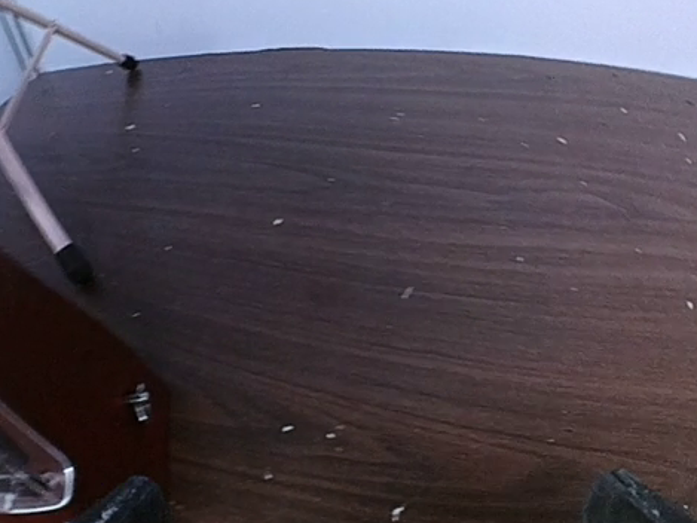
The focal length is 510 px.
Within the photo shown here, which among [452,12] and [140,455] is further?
[452,12]

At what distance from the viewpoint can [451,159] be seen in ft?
1.184

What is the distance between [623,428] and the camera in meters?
0.203

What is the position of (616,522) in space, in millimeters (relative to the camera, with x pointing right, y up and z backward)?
(50, -50, -77)

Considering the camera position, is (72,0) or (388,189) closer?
(388,189)

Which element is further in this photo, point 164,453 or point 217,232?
point 217,232

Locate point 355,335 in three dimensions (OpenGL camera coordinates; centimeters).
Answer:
(0.4, -3.9, -26.6)

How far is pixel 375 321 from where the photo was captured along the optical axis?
270 millimetres

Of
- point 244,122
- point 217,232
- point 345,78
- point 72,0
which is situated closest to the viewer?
point 217,232

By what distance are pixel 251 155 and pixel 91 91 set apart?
34.1 cm

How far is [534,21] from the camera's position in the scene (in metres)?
0.450

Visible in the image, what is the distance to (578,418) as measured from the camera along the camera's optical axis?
8.34 inches

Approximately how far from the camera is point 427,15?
0.485 m

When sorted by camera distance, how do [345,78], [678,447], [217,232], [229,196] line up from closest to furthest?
[678,447]
[217,232]
[229,196]
[345,78]

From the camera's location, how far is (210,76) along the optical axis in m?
0.535

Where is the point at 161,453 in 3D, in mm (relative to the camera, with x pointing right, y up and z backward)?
(-91, -93, -222)

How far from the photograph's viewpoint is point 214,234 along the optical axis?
33.9 centimetres

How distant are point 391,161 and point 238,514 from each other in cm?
26.3

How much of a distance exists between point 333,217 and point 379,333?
0.329ft

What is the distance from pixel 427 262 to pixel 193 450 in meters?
0.167

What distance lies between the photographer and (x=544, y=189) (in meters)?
0.325

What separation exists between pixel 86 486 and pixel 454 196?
0.274 m

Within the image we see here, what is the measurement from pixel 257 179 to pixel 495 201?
176 millimetres
